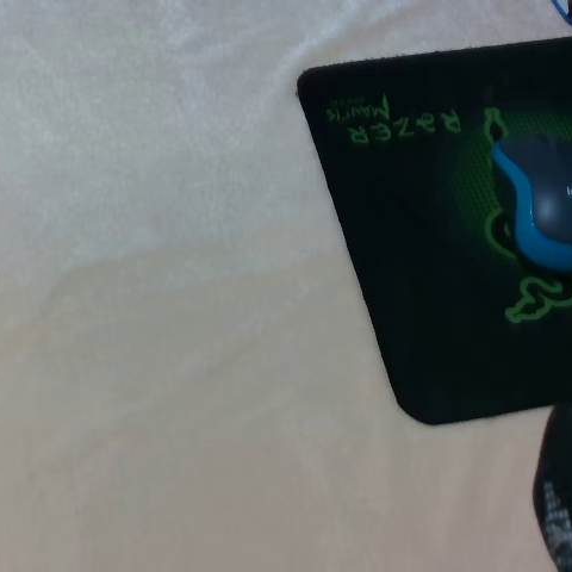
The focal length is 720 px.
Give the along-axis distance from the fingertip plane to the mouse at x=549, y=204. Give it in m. Something like 0.268 m.
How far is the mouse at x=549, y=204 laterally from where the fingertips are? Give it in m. Estimate: 0.177 m to the right.
